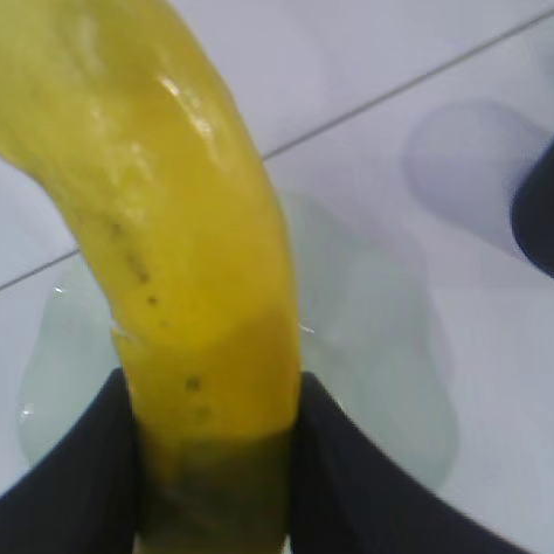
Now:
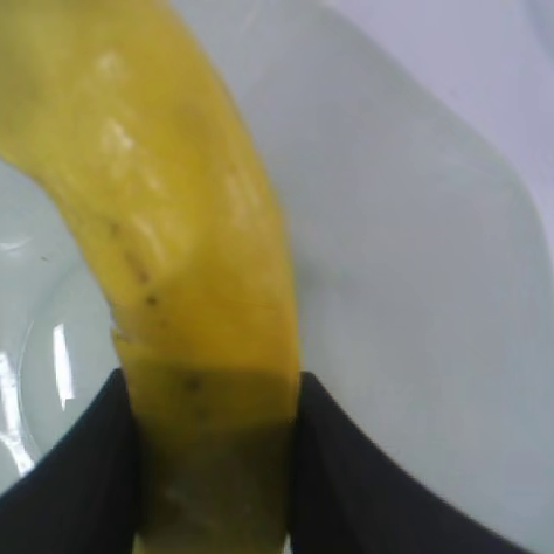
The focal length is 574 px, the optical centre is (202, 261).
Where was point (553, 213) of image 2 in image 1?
[446, 308]
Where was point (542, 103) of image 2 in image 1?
[426, 244]
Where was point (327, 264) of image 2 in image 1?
[309, 360]
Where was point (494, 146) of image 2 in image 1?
[401, 274]
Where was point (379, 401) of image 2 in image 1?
hidden
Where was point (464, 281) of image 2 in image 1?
[391, 357]
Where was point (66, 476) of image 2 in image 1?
on the gripper
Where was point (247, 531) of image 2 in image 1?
moved
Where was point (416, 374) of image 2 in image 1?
[372, 418]
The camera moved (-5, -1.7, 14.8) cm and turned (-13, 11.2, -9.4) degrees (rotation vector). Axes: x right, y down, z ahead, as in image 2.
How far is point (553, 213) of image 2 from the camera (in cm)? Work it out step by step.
Match in image 1: (446, 308)
Lens distortion: small
Without the rotation = (446, 308) rotated by (13, -11.2, 9.4) degrees = (323, 207)
Parallax in x = 323 - 553 = -230 px
Pixels from centre = 323 - 202 = 121 px
Depth = (focal length × move right - pixels from centre × move ahead) / parallax = (574 × (-5) - 121 × 14.8) / (-230) = (-2870 - 1790.8) / (-230) = -4660.8 / (-230) = 20.3 cm
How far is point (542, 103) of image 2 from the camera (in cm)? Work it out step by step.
Match in image 1: (426, 244)
Lens distortion: small
Without the rotation = (426, 244) rotated by (13, -11.2, 9.4) degrees = (319, 143)
Parallax in x = 319 - 542 = -223 px
Pixels from centre = 319 - 202 = 117 px
Depth = (focal length × move right - pixels from centre × move ahead) / parallax = (574 × (-5) - 117 × 14.8) / (-223) = (-2870 - 1731.6) / (-223) = -4601.6 / (-223) = 20.6 cm
